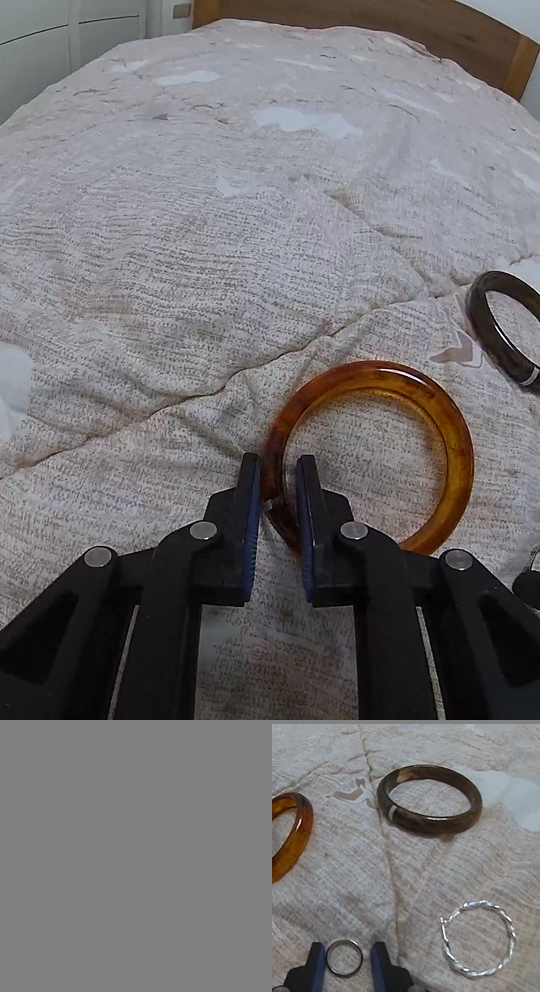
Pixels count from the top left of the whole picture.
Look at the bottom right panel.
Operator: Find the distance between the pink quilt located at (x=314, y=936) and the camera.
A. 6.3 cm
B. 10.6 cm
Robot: B.
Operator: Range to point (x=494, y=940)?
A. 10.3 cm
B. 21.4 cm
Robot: A.
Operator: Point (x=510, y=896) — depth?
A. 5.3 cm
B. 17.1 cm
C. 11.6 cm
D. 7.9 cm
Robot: C.
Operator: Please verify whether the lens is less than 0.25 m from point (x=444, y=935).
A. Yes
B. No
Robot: A.
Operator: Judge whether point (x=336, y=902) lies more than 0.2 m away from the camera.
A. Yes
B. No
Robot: B.
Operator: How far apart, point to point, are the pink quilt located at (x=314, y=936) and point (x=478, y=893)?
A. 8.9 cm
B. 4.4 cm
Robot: A.
